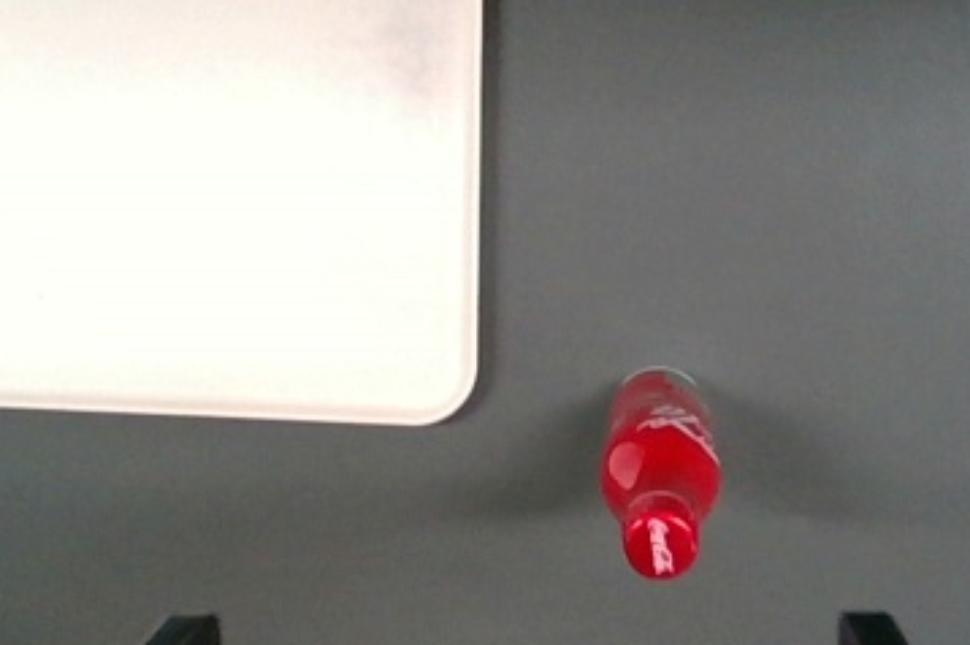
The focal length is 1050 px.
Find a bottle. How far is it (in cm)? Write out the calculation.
Location: (659, 456)
Edge pixels: (602, 474), (719, 474)
Size in pixels = 719 - 602 = 117 px
Actual size ≈ 5.0 cm
Depth = focal length * actual size / size in pixels = 1050 * 5.0 / 117 = 44.9 cm
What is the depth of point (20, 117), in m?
0.555
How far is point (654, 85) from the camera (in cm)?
54.0
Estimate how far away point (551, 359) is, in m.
0.560
